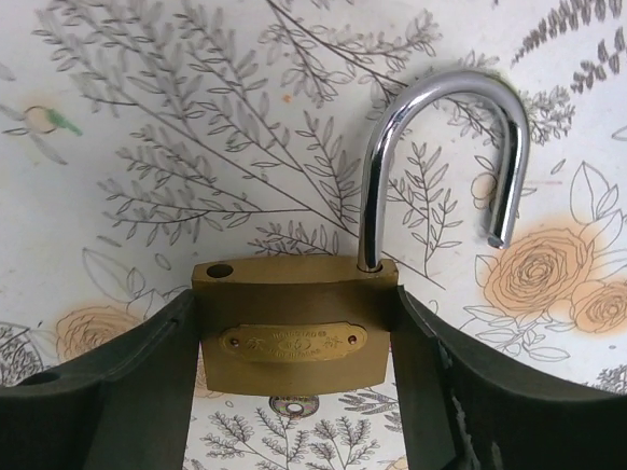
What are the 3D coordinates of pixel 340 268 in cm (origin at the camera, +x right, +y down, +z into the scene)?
(0.9, 1.1, 13.7)

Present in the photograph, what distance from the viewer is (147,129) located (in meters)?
0.12

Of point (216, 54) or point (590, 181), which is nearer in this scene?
point (216, 54)

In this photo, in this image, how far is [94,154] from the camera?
4.99 inches

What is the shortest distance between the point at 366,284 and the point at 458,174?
4.8cm

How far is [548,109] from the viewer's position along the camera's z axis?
134 millimetres

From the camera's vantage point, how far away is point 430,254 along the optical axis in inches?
6.17

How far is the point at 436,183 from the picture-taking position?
14.3 cm

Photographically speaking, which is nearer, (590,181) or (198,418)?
(590,181)

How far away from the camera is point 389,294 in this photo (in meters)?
0.14

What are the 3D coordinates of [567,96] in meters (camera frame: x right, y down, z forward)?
(0.078, -0.043, 0.132)

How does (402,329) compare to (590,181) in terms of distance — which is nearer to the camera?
(402,329)

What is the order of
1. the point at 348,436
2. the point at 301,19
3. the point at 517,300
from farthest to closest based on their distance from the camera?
the point at 348,436
the point at 517,300
the point at 301,19

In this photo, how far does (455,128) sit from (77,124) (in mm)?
114

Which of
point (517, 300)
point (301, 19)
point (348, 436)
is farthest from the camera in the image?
point (348, 436)

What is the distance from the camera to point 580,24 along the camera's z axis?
122mm

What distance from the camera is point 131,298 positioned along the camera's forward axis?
15.4 cm

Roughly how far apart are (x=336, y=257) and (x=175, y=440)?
2.90 inches

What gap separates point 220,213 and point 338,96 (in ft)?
0.17

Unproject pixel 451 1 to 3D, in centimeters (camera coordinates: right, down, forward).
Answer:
(3.7, -6.3, 11.6)

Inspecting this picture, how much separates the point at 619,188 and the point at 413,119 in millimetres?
82

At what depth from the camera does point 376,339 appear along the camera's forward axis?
145 millimetres

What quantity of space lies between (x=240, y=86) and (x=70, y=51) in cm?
4.6
